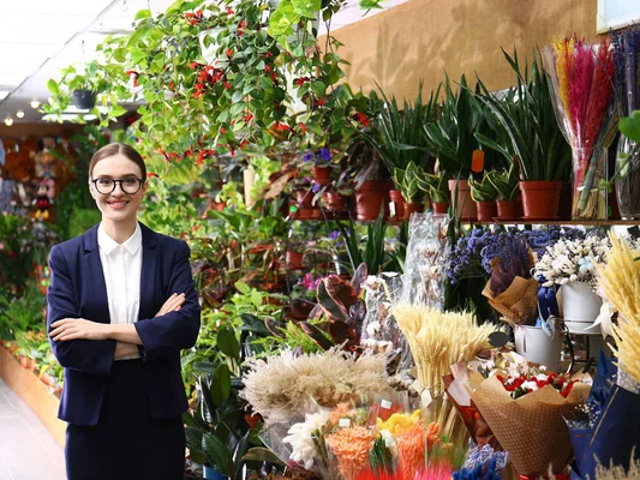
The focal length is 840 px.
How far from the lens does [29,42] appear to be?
589cm

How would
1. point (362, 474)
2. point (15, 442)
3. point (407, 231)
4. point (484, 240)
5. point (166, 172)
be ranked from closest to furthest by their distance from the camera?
point (362, 474) < point (484, 240) < point (407, 231) < point (166, 172) < point (15, 442)

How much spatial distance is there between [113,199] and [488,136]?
4.60 ft

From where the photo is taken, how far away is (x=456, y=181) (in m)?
3.16

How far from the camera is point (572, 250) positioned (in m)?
2.49

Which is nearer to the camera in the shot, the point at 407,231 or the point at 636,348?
the point at 636,348

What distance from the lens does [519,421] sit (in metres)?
1.88

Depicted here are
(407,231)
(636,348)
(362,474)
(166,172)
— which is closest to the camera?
(636,348)

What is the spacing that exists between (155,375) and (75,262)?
1.37 feet

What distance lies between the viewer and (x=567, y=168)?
2.82 metres

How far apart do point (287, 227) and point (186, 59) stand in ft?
4.86

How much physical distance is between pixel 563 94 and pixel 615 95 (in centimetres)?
15

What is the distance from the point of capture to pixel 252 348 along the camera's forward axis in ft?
11.0

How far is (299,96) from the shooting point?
10.9 ft

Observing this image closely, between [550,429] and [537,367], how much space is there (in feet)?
1.84

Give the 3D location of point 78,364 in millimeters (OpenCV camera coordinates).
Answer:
(-692, 356, 2391)

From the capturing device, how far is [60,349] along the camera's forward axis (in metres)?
2.38

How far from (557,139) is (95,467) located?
1.80m

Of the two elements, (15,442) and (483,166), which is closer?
(483,166)

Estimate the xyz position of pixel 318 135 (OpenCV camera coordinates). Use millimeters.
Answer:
(-5, -473, 3764)

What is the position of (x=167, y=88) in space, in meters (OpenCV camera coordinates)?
(-0.72, -0.71, 3.92)

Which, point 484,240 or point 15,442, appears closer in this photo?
point 484,240

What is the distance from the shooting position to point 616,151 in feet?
8.49
